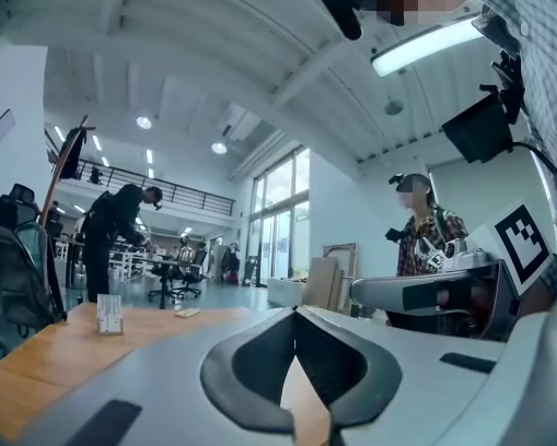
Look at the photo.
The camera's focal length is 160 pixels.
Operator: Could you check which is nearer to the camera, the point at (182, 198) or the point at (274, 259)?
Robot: The point at (274, 259) is closer to the camera.
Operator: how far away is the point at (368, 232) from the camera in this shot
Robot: 8.1 feet or so.
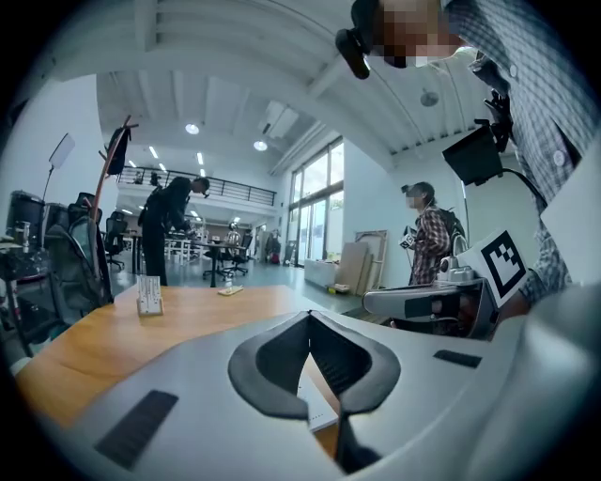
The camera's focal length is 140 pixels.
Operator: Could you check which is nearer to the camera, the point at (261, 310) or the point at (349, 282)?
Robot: The point at (261, 310) is closer to the camera.
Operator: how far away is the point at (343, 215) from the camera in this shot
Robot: 10.9 feet or so.
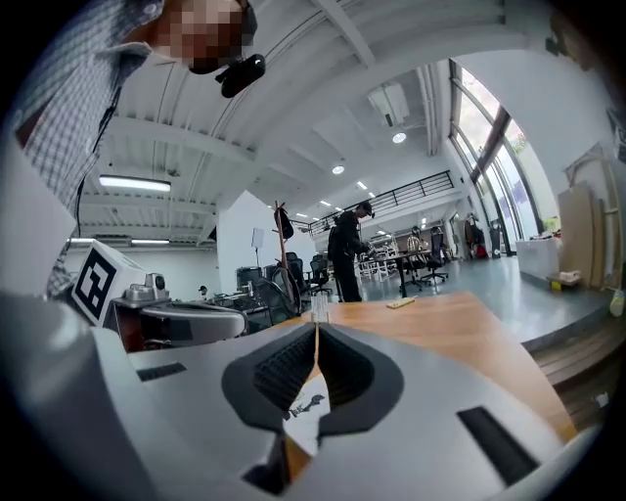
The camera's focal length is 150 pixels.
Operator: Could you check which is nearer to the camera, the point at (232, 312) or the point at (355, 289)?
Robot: The point at (232, 312) is closer to the camera.
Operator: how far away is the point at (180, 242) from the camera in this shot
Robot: 12.9 feet or so.
